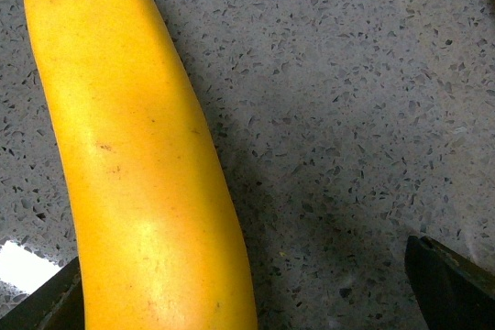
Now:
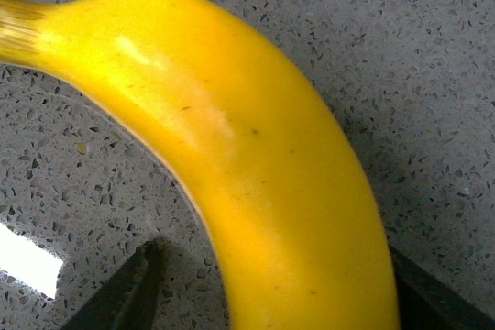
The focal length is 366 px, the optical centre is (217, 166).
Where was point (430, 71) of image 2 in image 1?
out of view
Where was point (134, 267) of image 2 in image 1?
on the gripper
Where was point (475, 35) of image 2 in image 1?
out of view
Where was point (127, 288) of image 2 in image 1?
on the gripper
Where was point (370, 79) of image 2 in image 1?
out of view
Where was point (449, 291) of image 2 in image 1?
on the gripper
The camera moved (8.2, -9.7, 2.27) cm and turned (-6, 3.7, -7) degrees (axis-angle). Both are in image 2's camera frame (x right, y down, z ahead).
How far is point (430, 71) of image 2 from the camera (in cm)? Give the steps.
Same point in image 1: out of view, so can't triangulate
Depth by eye: about 11.9 cm
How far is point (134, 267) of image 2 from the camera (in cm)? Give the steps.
Same point in image 1: it moves with the camera, so can't triangulate
Depth by eye: about 8.6 cm
